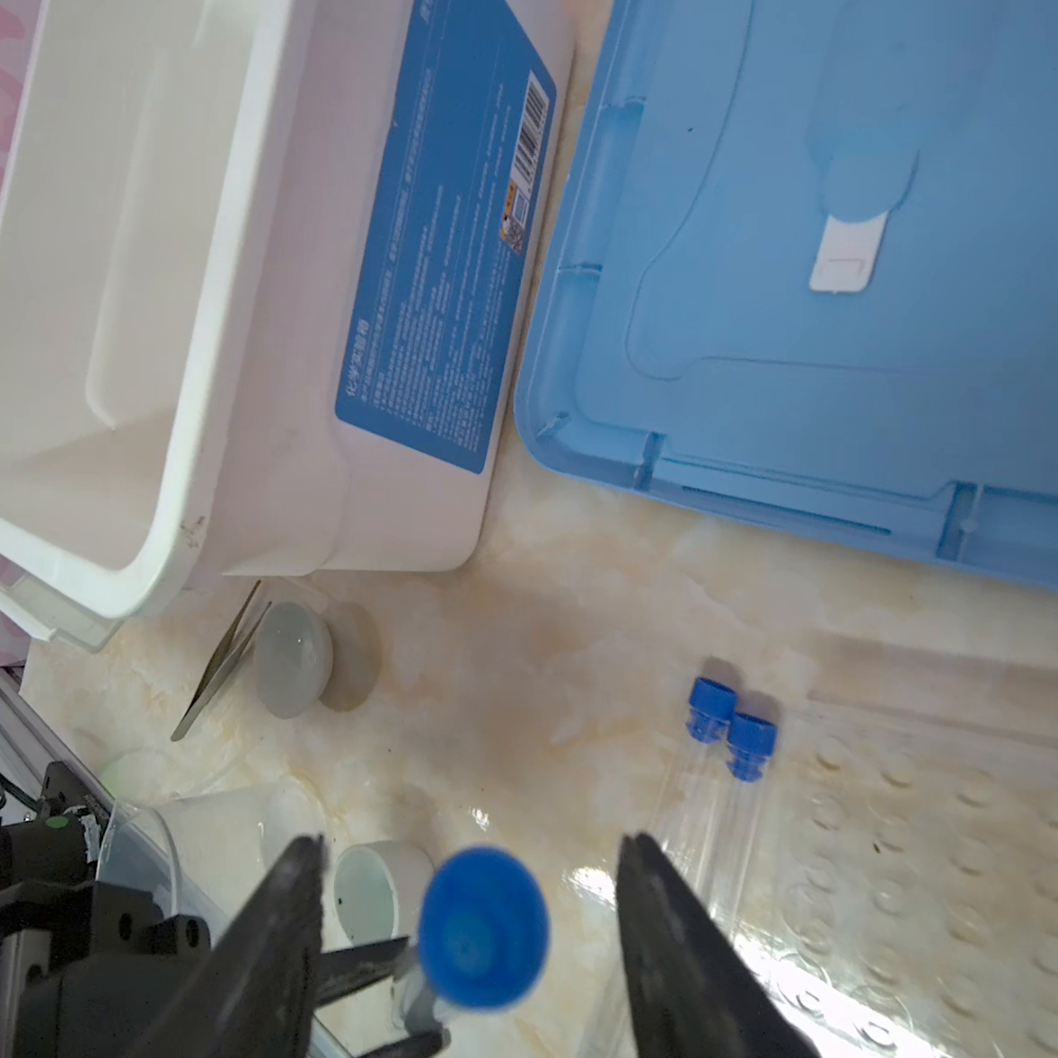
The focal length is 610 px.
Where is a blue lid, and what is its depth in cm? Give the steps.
Pixel: (467, 884)
Opposite edges: (418, 928), (548, 928)
Span in the image = 548 - 418 = 130 px
Actual span ≈ 1.6 cm
Distance = focal length × actual span / span in the image = 610 × 1.6 / 130 = 7.5 cm
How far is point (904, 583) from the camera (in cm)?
20.3
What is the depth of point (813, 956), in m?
0.204
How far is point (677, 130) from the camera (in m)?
0.267
